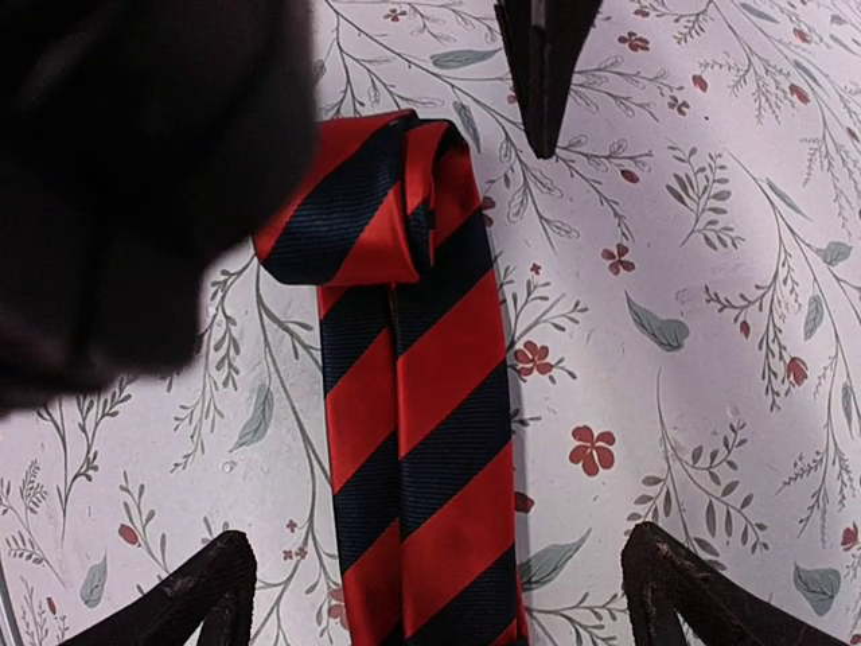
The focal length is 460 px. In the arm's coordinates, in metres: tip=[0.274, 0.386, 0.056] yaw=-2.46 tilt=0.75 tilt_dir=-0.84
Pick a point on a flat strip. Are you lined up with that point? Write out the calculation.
Flat strip: at (431, 446)
Going straight down, the gripper lands at: (444, 532)
Offset right in the image ≈ -0.003 m
Offset up in the image ≈ 0.027 m
Image right, in the arm's axes = (cos(yaw), sin(yaw)) = (cos(-2.46), sin(-2.46)) = (-0.777, -0.630)
Image up, in the arm's axes = (-sin(yaw), cos(yaw)) = (0.630, -0.777)
Move = offset right × image right + offset up × image up = -0.003 × (-0.777, -0.630) + 0.027 × (0.630, -0.777) = (0.019, -0.019) m
Target = tip + move = (0.274, 0.386) + (0.019, -0.019) = (0.293, 0.367) m
Distance to move = √(0.019² + (-0.019)²) = 0.027 m
Lined up (within 0.02 m)? 0.027 ≥ 0.02, so no
